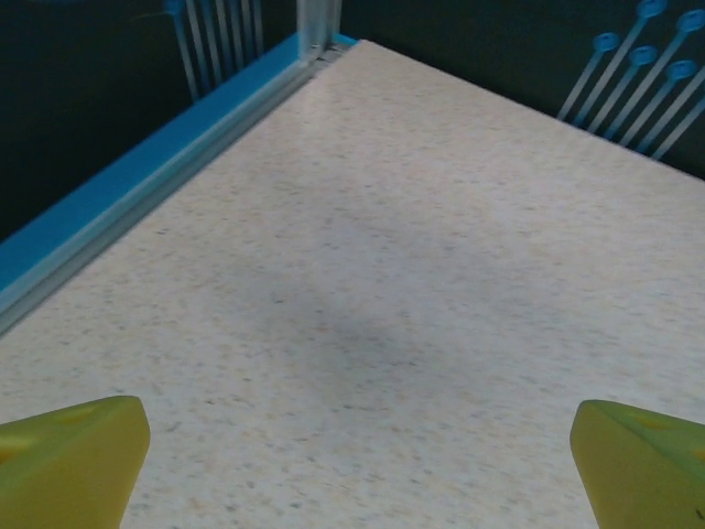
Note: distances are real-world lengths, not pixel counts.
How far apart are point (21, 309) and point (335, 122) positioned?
0.308 metres

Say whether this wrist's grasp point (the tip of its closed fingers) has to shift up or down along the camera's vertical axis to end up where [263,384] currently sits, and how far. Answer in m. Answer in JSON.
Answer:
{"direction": "down", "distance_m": 0.044}

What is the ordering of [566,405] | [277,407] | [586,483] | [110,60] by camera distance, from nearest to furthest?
[586,483]
[277,407]
[566,405]
[110,60]

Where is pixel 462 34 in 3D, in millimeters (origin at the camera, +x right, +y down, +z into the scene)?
(125, -261, 485)

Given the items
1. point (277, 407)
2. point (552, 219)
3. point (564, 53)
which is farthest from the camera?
point (564, 53)

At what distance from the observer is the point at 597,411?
83mm

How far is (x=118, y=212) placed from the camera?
348 millimetres

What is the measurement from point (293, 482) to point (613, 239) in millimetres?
340

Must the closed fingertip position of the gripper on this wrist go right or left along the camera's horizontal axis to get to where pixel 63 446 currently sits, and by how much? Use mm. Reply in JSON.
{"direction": "left", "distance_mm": 49}

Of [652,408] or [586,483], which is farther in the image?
[652,408]

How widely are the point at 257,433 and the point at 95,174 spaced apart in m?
0.270

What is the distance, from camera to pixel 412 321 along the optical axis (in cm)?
31.7

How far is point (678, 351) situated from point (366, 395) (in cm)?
24.8

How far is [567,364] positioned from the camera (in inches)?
12.25

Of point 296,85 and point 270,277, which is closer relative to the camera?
point 270,277

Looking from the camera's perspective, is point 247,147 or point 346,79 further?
point 346,79

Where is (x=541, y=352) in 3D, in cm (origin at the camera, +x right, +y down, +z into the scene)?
(13.9, 6.5, 31.5)

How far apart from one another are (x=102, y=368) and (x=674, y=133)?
56.6 cm

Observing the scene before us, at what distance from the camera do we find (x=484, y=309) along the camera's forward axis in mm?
330

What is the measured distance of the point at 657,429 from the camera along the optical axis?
7.4cm

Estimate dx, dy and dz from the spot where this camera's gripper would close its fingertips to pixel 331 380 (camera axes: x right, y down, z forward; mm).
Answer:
(-15, 43, 192)

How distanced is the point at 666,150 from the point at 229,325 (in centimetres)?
48.5

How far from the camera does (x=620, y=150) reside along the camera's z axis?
1.529ft

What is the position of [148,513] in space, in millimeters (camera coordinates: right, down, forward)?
(-111, 135, 231)

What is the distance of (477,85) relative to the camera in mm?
514

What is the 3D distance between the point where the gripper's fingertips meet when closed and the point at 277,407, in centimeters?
19.3

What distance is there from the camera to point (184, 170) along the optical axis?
385 millimetres
